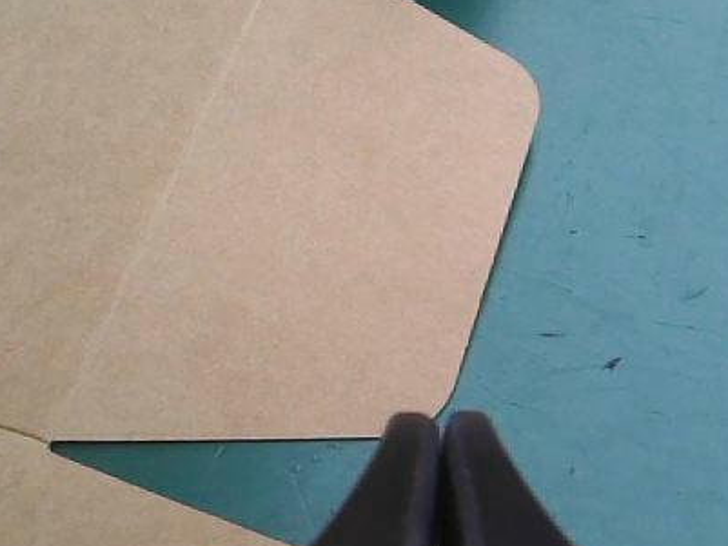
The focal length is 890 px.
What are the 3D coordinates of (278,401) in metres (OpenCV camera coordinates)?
(-0.022, 0.034, 0.242)

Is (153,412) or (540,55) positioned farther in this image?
(540,55)

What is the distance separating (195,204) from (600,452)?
0.446 feet

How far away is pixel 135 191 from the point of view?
0.274 m

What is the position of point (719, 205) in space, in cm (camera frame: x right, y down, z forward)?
(10.6, -2.0, 26.2)

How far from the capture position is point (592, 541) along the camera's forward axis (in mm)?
222

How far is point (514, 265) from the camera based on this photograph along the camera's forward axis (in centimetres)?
25.8

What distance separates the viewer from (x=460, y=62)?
0.291 meters

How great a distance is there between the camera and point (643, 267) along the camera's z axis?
25.5 centimetres

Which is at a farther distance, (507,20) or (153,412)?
(507,20)

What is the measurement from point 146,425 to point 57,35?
140mm

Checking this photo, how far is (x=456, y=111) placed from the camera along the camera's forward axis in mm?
282

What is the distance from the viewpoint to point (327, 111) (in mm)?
284

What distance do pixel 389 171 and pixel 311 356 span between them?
0.208 ft

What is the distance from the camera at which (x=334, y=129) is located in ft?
0.922

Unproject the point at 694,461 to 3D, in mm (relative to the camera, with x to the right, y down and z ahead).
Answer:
(85, 49, 229)

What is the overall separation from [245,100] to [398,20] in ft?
0.193

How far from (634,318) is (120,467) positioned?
0.143 metres

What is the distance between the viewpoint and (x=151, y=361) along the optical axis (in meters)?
0.249

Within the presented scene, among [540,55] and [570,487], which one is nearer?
[570,487]

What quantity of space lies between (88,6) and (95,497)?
0.543 feet
